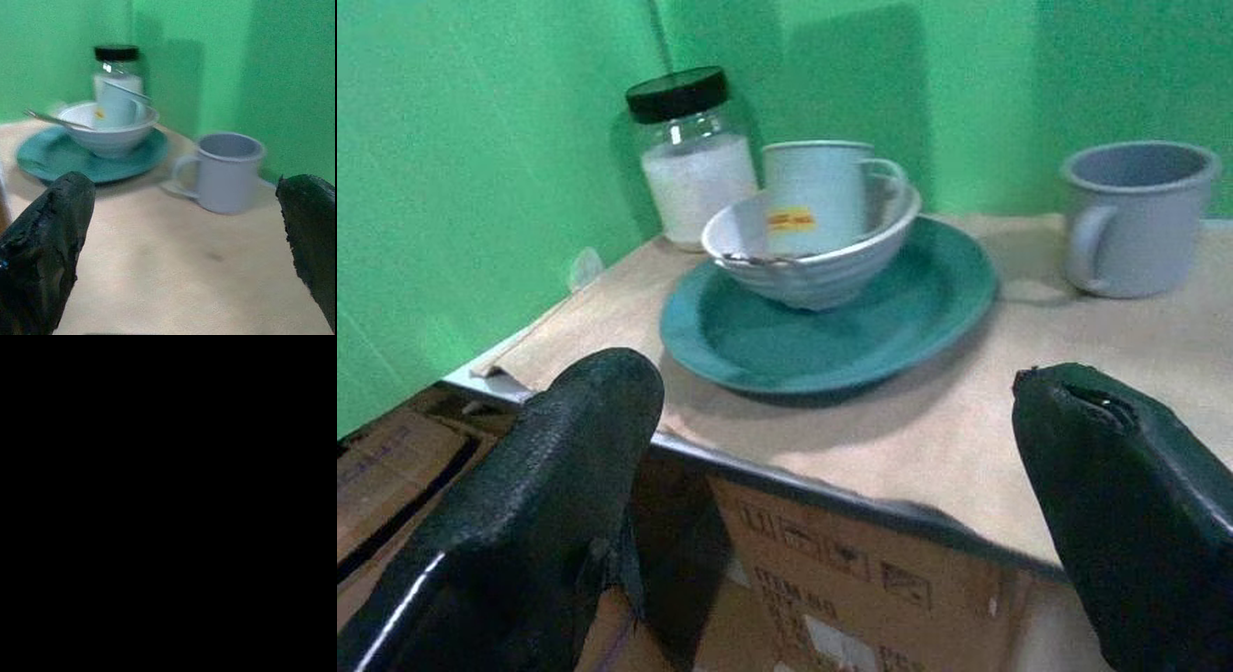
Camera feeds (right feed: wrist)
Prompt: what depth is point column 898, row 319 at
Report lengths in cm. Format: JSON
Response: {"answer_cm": 38.0}

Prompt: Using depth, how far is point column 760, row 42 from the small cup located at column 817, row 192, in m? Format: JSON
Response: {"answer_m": 0.205}

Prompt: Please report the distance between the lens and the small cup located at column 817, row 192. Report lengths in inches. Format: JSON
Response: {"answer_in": 14.9}

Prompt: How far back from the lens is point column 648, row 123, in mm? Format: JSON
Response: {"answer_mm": 487}

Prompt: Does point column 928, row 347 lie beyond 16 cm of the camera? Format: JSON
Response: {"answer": true}

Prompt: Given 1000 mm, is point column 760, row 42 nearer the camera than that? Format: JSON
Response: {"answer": true}

